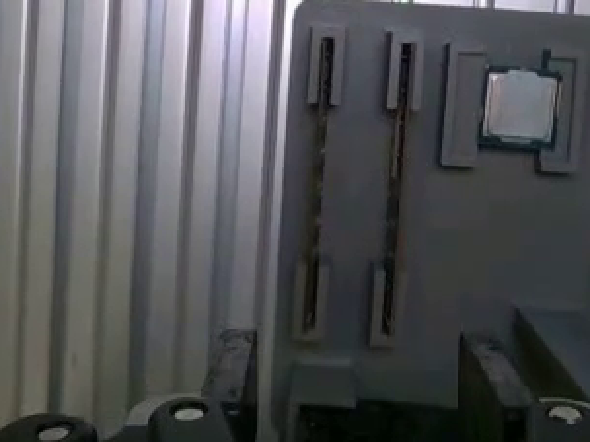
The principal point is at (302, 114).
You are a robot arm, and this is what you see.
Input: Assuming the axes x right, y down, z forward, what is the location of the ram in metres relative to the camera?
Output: (0.043, 0.034, 0.367)
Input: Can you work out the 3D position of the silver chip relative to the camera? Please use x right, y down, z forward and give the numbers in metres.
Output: (0.101, -0.002, 0.355)
